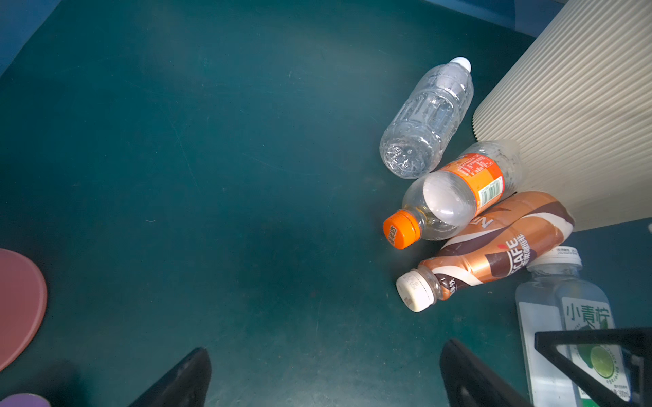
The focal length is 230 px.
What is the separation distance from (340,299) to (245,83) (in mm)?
246

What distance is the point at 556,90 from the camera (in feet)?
0.69

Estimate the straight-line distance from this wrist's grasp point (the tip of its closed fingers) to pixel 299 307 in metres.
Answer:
0.12

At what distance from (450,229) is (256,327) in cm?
18.9

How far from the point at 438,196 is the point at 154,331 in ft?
0.85

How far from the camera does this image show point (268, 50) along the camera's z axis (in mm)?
282

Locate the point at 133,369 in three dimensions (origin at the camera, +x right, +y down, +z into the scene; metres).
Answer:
(-0.144, 0.107, 0.174)

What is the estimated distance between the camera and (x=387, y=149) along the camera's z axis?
238 mm

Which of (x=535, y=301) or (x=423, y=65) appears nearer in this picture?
(x=535, y=301)

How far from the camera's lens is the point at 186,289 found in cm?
19.5

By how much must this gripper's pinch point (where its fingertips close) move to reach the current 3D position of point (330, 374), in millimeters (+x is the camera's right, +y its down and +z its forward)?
(8, 72, 101)

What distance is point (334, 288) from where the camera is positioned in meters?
0.21

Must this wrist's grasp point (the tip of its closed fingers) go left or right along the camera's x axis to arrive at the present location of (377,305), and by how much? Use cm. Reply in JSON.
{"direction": "right", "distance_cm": 5.4}

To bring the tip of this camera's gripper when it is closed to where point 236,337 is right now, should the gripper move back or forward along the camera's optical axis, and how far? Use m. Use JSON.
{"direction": "forward", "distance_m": 0.097}

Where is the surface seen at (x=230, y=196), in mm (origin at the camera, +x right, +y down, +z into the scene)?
(-90, -21, 224)

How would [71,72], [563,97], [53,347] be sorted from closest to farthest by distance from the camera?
[53,347] → [563,97] → [71,72]

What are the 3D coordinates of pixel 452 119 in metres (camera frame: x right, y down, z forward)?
(0.128, -0.092, 0.223)

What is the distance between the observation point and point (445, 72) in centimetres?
23.9

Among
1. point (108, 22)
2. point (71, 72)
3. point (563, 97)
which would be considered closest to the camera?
point (563, 97)

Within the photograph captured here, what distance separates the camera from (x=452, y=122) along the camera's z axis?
22.4 centimetres

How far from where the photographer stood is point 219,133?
0.24 meters

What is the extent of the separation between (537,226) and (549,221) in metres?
0.01

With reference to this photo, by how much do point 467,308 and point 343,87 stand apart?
0.27m

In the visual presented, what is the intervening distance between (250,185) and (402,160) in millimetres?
158

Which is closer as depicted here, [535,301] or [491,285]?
[535,301]

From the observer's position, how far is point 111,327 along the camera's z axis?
179 millimetres

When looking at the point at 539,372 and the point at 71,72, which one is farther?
the point at 71,72
